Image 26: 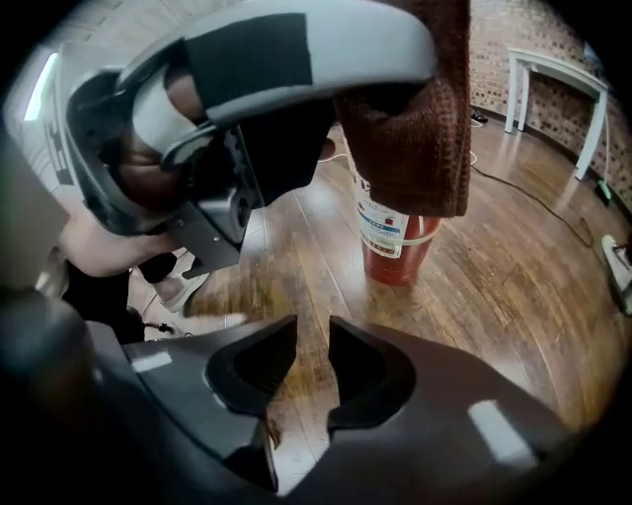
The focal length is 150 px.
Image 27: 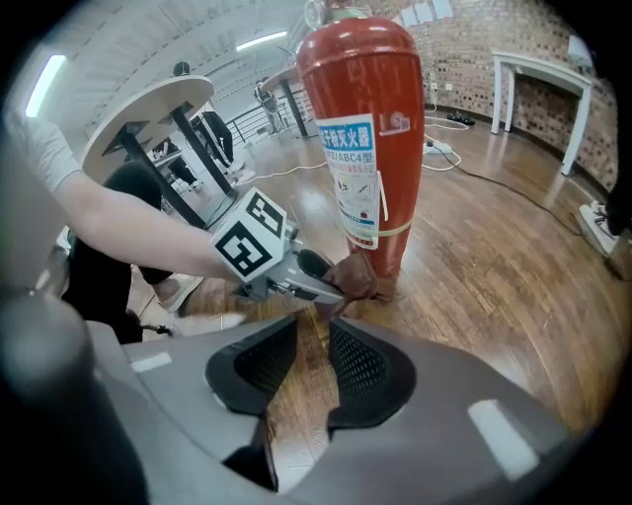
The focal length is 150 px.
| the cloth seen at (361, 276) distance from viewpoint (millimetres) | 181 |
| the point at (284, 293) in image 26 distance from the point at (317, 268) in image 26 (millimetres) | 103 |
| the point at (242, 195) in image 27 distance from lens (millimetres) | 869 |
